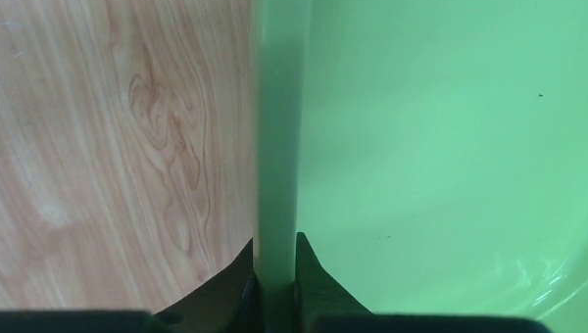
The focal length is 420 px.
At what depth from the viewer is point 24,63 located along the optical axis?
0.664 ft

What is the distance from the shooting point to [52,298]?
0.879 ft

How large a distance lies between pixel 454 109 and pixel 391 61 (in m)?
0.046

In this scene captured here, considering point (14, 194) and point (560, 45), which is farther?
point (14, 194)

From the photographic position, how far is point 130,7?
21.2cm

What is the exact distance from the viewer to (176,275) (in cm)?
30.7

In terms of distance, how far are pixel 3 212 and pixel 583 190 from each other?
0.343 metres

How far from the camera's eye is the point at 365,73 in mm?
172

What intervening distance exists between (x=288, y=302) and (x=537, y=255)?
26.0cm

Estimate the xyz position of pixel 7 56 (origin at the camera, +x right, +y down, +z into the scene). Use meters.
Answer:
(-0.133, -0.051, 0.198)

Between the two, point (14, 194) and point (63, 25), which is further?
point (14, 194)

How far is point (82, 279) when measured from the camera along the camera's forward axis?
27.2cm

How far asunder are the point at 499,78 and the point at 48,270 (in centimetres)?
27.7

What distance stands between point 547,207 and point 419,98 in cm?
14.0

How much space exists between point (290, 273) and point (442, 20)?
0.416 feet

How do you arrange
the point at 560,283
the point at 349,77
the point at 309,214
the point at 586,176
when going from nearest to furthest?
1. the point at 349,77
2. the point at 309,214
3. the point at 586,176
4. the point at 560,283

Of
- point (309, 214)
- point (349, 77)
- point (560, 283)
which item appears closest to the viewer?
point (349, 77)

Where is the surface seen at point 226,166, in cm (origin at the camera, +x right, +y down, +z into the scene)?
(-4.5, 0.1, 28.2)

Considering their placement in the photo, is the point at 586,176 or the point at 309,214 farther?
the point at 586,176

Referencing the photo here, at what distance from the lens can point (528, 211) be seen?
0.261 meters

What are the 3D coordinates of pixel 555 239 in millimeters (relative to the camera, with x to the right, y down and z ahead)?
(174, 49, 275)

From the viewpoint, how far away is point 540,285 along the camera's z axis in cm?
29.2

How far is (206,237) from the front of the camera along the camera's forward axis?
30.2cm
